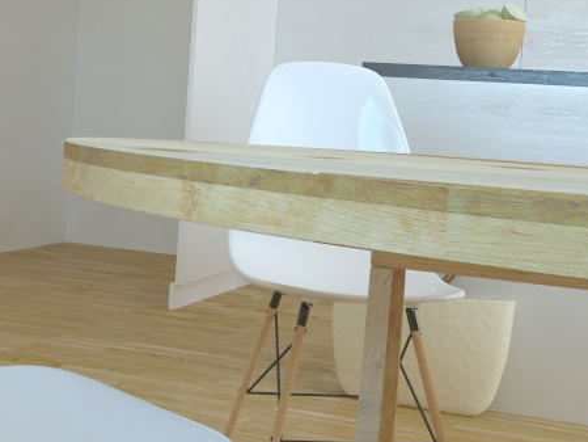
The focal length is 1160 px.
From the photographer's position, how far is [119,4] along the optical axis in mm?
6210

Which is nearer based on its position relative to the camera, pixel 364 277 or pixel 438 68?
pixel 364 277

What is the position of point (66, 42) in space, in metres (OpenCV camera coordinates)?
(-1.23, -0.97, 6.18)

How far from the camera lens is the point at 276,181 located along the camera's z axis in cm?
115

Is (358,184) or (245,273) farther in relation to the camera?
(245,273)

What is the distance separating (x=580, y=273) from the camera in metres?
0.99

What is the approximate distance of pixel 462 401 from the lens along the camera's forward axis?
3211mm

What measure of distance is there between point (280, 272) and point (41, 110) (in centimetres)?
392

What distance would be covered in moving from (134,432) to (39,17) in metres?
5.05

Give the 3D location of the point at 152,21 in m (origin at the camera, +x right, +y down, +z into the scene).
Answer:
(-0.76, -1.07, 6.16)

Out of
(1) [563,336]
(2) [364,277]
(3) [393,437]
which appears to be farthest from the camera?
(1) [563,336]

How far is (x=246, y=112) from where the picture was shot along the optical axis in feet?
16.5

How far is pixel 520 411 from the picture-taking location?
3.30 meters

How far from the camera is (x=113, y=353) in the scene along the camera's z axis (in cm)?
363

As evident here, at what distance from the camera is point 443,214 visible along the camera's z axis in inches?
41.1

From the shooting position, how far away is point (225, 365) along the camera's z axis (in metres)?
3.61

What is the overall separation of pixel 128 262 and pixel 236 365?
2238 mm

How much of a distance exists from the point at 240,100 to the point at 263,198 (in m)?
3.83

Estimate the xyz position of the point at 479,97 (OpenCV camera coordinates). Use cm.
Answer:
(51, -34, 328)

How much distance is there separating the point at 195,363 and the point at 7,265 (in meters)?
2.04

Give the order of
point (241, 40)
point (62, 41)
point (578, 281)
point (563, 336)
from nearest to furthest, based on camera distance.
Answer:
point (578, 281) → point (563, 336) → point (241, 40) → point (62, 41)

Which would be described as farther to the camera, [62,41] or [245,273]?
[62,41]

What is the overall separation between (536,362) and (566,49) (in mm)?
2058
